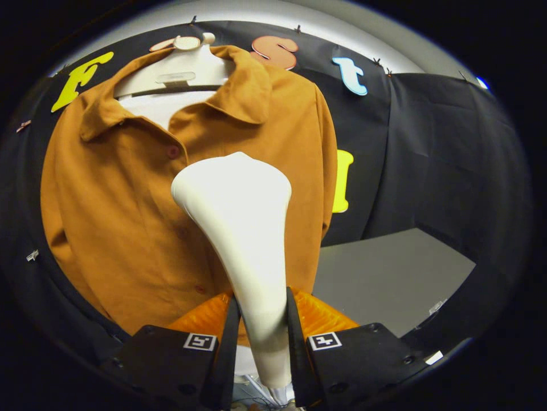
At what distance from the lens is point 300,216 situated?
0.738 ft

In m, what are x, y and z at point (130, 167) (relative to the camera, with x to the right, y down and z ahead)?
(-0.142, -0.046, 0.143)

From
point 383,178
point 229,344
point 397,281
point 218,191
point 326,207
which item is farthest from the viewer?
point 383,178

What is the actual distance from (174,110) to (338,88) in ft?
2.614

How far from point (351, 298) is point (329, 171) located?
0.804 ft

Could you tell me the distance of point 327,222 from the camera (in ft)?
0.819

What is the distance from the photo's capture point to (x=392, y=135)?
81.5 centimetres

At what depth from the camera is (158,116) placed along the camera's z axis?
0.140 metres

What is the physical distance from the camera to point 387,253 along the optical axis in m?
0.401

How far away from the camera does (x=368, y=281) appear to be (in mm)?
309

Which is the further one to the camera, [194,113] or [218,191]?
[194,113]

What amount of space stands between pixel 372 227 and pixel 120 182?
113.6 centimetres

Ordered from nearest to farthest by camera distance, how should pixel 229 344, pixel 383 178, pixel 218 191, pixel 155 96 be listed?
pixel 229 344
pixel 218 191
pixel 155 96
pixel 383 178

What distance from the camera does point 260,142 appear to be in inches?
7.59

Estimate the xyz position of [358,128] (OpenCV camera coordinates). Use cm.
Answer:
(40.2, -41.7, 74.9)

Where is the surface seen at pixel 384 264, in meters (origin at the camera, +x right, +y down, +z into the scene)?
(0.262, 0.153, 0.358)

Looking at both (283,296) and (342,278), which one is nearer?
(283,296)

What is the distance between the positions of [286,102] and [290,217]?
0.532 feet

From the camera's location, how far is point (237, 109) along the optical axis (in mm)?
163

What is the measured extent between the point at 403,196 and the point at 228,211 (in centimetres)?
103.8

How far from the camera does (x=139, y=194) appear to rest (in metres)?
0.155

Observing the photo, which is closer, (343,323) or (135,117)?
(343,323)

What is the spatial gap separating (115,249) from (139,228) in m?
0.048
